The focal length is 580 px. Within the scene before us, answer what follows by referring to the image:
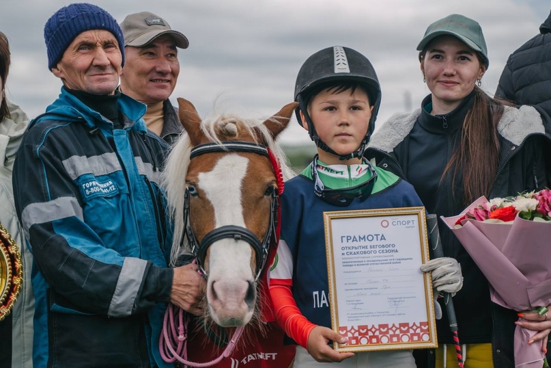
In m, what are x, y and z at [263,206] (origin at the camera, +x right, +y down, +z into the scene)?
(-0.06, 0.11, 2.88)

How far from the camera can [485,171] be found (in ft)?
11.1

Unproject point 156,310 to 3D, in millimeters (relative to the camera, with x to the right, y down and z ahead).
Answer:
(-622, 656, 3000)

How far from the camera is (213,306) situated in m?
2.53

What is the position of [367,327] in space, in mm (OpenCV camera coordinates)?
(437, 681, 2730)

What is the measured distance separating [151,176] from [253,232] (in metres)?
0.79

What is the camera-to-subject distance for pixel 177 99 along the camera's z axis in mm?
3137

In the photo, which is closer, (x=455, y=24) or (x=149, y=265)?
(x=149, y=265)

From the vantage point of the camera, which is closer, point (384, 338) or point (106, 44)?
point (384, 338)

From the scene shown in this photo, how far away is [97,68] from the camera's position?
10.4ft

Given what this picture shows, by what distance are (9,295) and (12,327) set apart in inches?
7.5

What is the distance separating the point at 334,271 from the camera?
2787 millimetres

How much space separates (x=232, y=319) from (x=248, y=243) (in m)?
0.36

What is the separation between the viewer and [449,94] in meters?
3.63

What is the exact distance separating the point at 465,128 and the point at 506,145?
259 mm

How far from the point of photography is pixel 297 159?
29.7 ft

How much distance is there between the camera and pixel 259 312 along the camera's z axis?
2.93 meters

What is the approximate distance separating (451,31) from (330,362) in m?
2.16

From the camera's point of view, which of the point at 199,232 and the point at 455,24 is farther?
the point at 455,24

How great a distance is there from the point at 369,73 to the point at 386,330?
1.38m

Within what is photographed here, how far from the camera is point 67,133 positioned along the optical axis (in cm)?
292
